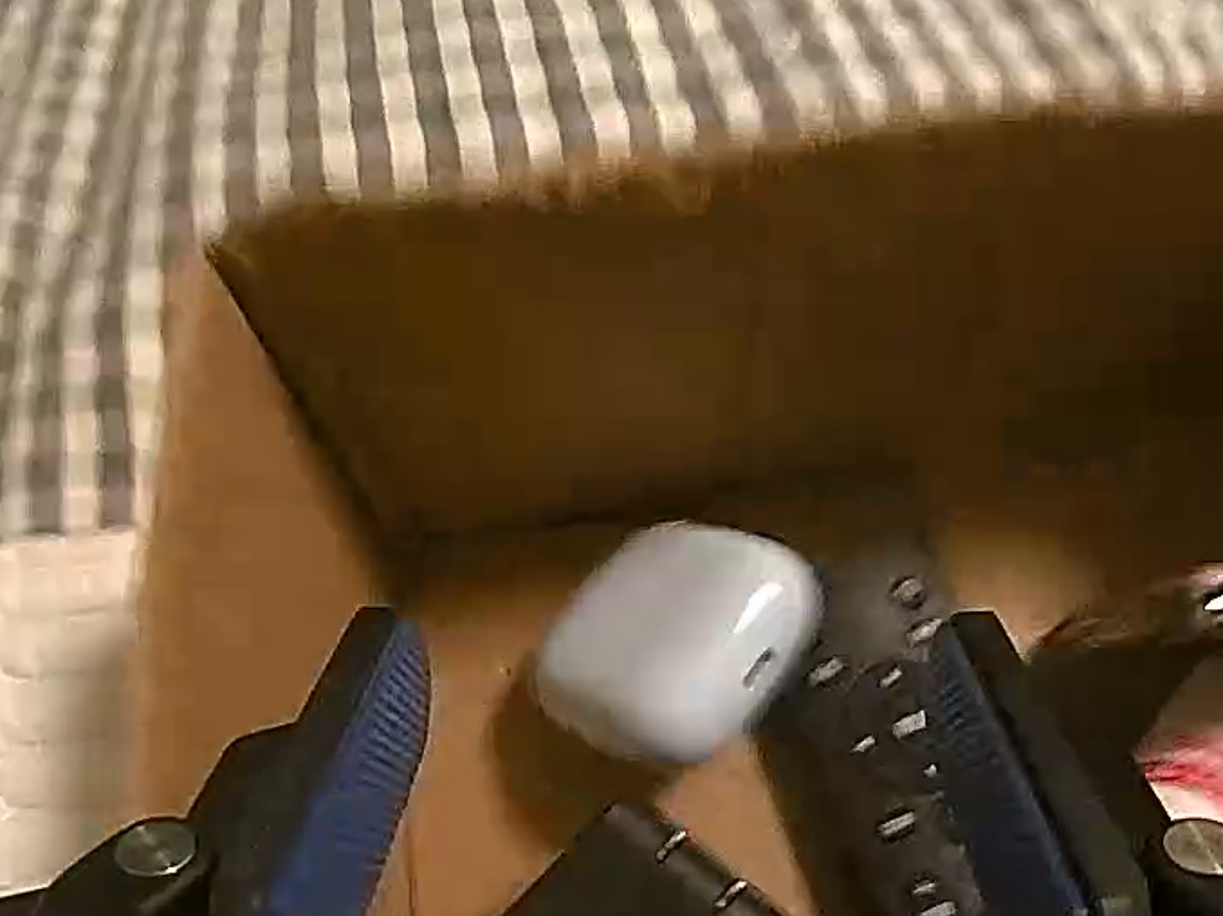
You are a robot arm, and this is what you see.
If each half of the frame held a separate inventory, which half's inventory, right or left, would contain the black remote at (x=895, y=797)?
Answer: right
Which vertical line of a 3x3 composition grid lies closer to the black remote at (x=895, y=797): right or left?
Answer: right
